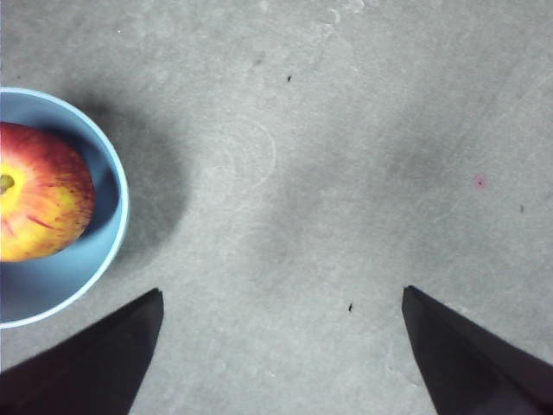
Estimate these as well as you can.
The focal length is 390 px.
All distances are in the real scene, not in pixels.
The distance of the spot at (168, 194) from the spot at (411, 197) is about 17 cm.
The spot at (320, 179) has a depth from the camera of 27 cm.
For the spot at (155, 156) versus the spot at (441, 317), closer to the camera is the spot at (441, 317).
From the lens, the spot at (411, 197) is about 28 cm away.
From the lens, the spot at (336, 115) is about 28 cm away.
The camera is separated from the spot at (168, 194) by 26 cm.
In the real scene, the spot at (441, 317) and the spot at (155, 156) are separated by 21 cm, point to point.
